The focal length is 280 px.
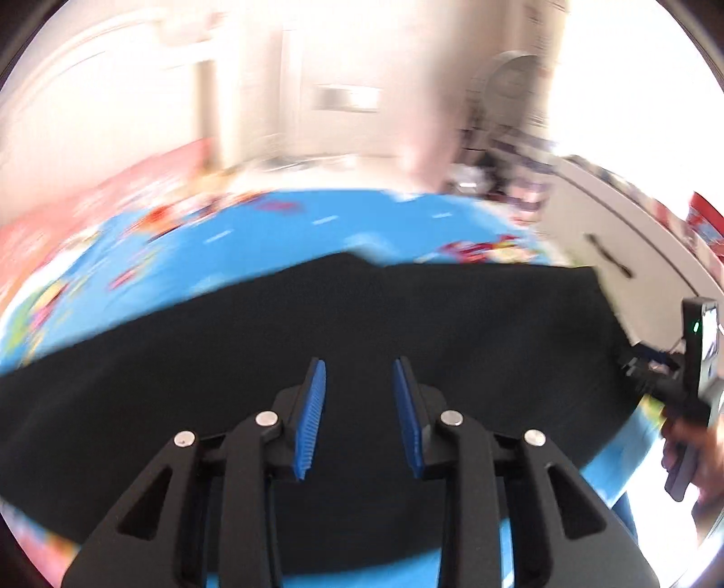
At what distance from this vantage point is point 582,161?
36.5 centimetres

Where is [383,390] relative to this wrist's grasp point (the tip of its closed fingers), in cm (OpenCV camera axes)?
(1.7, 3.5, 7.4)

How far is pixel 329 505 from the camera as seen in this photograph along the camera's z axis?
0.462 ft

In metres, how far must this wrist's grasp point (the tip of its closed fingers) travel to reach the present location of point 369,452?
0.080

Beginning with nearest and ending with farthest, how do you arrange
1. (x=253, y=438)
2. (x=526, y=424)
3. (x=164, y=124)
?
(x=253, y=438)
(x=526, y=424)
(x=164, y=124)

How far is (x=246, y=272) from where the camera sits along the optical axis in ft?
1.028

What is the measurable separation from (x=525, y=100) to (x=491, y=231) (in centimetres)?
39.3

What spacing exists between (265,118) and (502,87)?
73.3 centimetres

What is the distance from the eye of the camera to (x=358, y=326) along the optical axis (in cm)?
24.0

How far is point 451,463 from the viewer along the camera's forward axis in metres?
0.063

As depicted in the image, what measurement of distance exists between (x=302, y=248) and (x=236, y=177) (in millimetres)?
485

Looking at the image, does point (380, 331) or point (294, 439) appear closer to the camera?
point (294, 439)

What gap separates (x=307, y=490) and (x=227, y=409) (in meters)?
0.081

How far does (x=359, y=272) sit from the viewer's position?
0.279 meters

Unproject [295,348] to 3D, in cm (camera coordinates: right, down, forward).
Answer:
(-5.3, 4.0, 21.9)

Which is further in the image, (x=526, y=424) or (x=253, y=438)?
(x=526, y=424)

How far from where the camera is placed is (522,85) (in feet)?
1.571

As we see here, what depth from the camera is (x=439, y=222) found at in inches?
18.30

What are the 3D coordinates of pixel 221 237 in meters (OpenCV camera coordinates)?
(-0.204, -0.090, 0.367)

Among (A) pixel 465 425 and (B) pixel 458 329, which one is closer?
(A) pixel 465 425

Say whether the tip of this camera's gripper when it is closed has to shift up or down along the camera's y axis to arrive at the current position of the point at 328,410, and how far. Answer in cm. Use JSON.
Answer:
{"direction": "down", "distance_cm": 4.5}

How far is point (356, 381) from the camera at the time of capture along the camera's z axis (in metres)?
0.208

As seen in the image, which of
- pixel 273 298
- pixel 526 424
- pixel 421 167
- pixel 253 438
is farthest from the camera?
pixel 421 167

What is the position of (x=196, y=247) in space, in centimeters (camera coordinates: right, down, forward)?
(-23.4, -7.3, 34.5)

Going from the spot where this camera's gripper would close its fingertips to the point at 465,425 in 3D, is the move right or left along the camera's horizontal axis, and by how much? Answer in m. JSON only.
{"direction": "right", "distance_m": 0.030}

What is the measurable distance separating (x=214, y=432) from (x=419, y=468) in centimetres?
16.3

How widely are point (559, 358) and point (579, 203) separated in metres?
0.351
